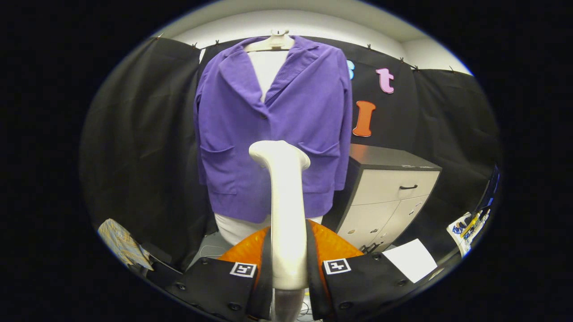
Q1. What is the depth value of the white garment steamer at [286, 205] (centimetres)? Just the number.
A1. 12.2

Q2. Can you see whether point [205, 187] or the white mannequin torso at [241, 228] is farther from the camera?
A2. point [205, 187]

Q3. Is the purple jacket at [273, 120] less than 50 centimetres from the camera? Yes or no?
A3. yes

